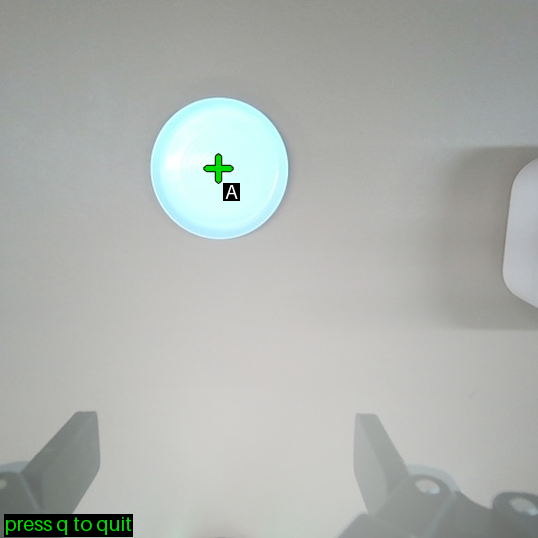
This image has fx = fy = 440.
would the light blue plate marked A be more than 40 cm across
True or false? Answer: false
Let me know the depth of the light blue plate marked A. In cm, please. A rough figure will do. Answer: 59 cm
